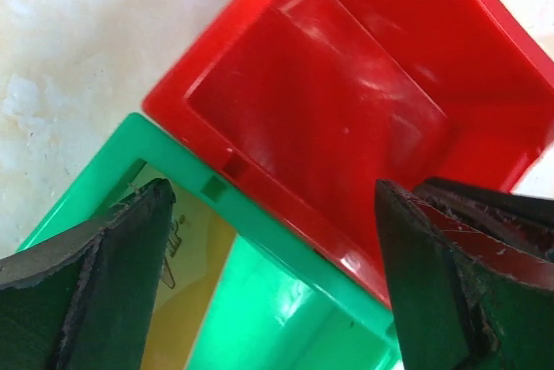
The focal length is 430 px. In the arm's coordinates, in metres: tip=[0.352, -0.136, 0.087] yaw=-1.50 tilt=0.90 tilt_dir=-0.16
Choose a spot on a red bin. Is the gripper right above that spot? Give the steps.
Red bin: pixel (365, 74)
Where the gripper would land: (271, 191)
Error right in the image ≈ 0.072 m
Error up in the image ≈ 0.052 m
Image right, in the arm's axes = (cos(yaw), sin(yaw)) = (cos(-1.50), sin(-1.50)) = (0.071, -0.997)
Image up, in the arm's axes = (-sin(yaw), cos(yaw)) = (0.997, 0.071)
Move = error right × image right + error up × image up = 0.072 × (0.071, -0.997) + 0.052 × (0.997, 0.071) = (0.057, -0.068) m
Goal = tip + move = (0.352, -0.136) + (0.057, -0.068) = (0.409, -0.204) m
Distance to move = √(0.057² + (-0.068)²) = 0.089 m
Lined up (within 0.02 m)? 0.089 ≥ 0.02, so no
